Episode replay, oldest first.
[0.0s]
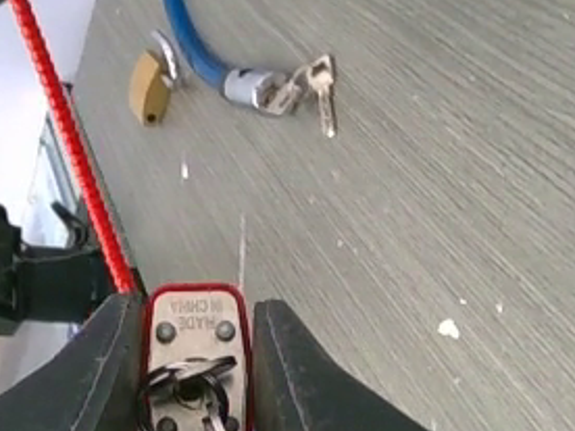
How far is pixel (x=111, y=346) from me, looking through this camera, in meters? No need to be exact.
0.11 m

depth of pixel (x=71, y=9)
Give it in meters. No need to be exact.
0.83 m

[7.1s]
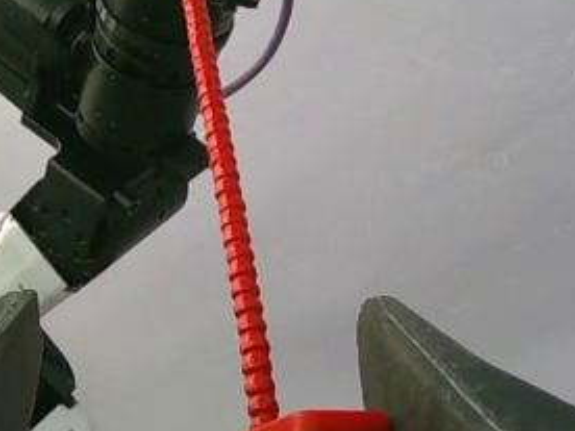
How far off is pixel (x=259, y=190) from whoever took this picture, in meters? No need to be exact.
0.82 m

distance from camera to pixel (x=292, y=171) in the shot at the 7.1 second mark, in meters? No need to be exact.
0.81 m

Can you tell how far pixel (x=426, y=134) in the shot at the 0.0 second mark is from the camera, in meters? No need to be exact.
0.34 m

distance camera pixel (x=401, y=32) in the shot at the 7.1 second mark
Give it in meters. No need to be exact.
0.76 m

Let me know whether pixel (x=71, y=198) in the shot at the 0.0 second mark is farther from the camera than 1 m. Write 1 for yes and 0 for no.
0

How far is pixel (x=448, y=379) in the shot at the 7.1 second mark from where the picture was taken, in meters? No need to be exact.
0.10 m

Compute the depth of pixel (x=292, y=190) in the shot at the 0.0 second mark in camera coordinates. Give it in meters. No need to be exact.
0.43 m

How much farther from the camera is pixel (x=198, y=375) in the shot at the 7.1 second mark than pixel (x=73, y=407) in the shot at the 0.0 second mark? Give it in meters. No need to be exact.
0.80 m

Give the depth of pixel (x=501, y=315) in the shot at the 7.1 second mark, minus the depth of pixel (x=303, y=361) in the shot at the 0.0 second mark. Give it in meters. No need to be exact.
0.71 m

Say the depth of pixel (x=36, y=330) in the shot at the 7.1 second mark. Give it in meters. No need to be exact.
0.15 m

